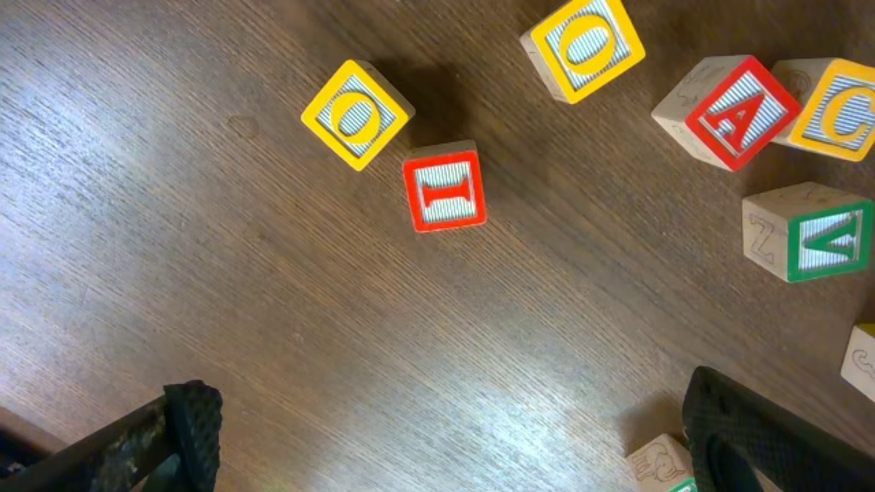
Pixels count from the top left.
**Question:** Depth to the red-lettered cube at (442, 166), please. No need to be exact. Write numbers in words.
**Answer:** One hundred seventy-one millimetres.

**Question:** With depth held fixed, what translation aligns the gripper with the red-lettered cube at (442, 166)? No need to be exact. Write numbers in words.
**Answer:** Right: two millimetres, up: twenty-five millimetres.

